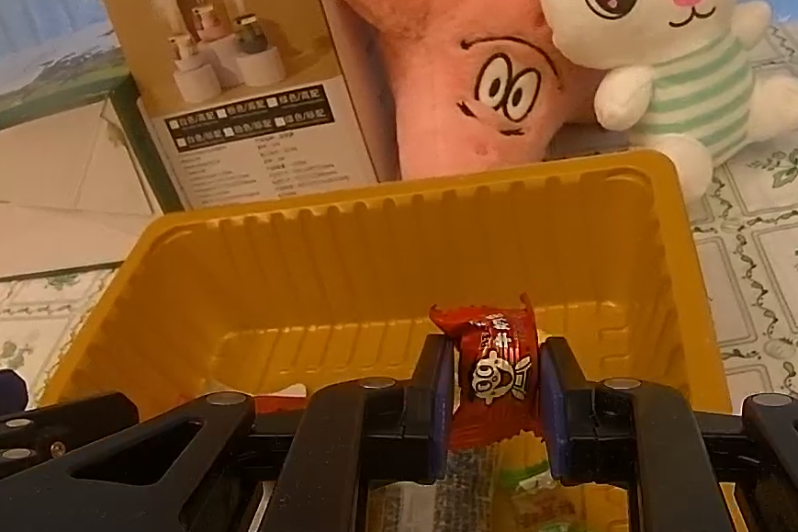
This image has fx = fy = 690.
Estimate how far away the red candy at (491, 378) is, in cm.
14.9
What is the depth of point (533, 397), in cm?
13.5
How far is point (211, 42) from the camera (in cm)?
36.4
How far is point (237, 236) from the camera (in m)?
0.333
